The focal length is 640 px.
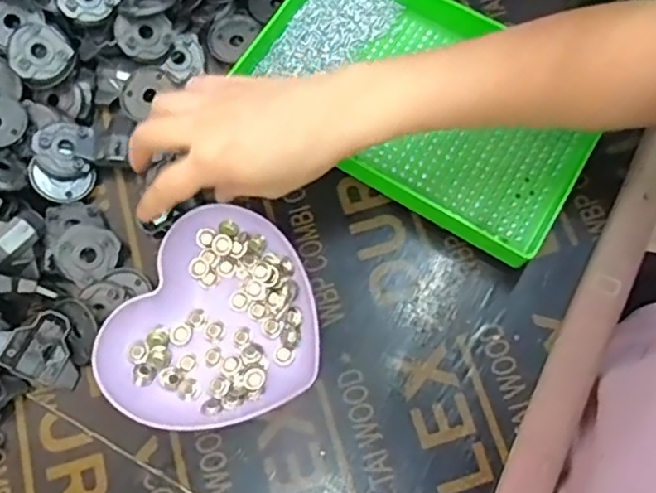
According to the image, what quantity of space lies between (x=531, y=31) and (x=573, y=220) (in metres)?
0.15

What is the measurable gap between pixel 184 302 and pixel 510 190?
9.44 inches

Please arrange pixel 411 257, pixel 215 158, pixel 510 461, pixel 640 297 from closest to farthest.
pixel 215 158
pixel 510 461
pixel 411 257
pixel 640 297

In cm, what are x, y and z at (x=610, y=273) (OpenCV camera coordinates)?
(18.8, 1.8, 42.6)

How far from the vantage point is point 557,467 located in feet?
1.32

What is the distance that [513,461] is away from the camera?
0.41 meters

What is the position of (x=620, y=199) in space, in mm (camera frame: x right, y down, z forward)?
(205, -33, 444)

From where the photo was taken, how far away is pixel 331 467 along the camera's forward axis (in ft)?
1.35

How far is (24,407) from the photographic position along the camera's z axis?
42.8 cm

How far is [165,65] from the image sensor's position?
1.588 feet

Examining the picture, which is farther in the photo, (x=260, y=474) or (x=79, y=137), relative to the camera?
(x=79, y=137)

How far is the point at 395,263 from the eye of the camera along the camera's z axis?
1.470 ft

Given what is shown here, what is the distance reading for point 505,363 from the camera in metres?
0.42

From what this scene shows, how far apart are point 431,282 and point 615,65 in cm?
17.9

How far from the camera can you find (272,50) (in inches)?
18.80

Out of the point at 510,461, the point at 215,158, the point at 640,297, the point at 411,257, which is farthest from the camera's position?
the point at 640,297

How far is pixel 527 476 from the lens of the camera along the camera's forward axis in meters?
0.40

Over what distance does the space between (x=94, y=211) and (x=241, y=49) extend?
16.6 centimetres

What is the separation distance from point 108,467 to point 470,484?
22.9 centimetres

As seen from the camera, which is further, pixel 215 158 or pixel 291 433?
pixel 291 433

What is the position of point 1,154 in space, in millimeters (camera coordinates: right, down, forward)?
(-229, -65, 451)

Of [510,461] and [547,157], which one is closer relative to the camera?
[510,461]

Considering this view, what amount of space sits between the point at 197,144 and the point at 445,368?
8.42 inches
